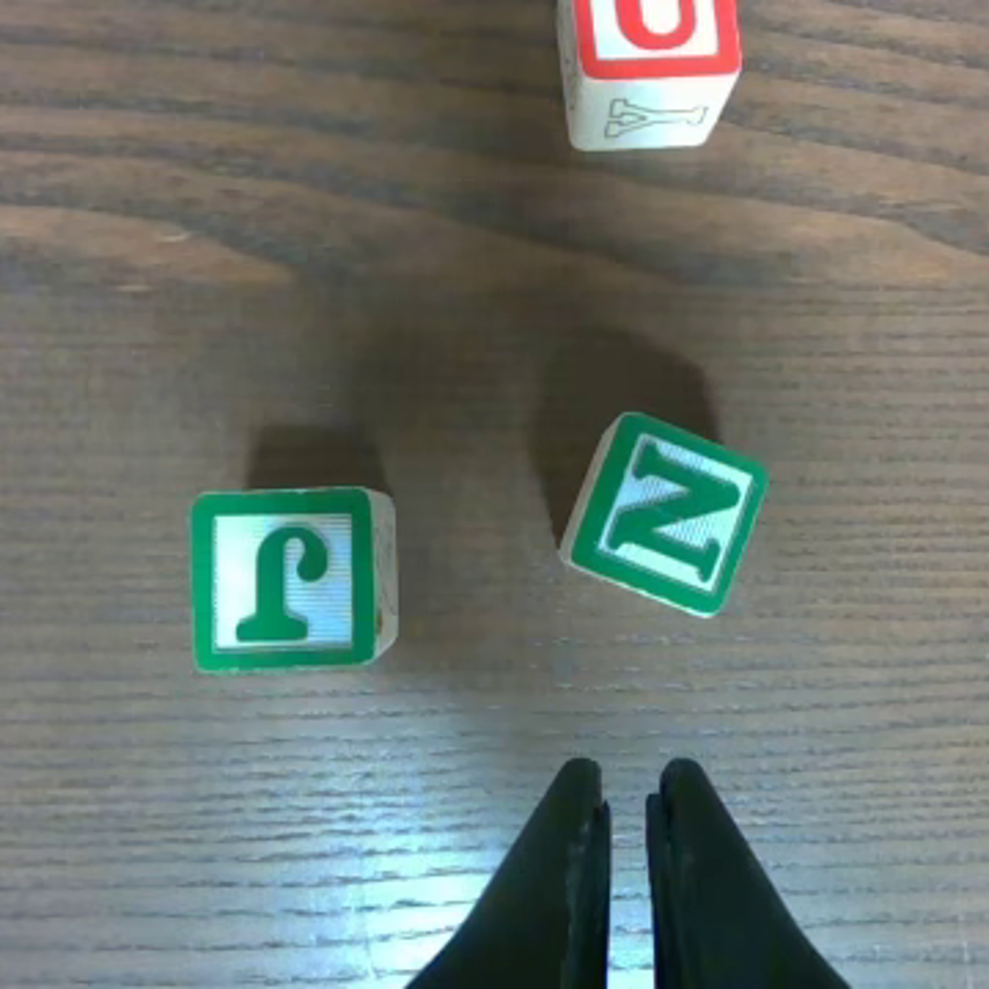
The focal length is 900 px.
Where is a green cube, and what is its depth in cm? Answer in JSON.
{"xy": [295, 548], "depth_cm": 14.9}
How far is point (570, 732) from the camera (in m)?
0.184
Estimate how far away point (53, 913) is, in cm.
17.0
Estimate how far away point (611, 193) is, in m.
0.190
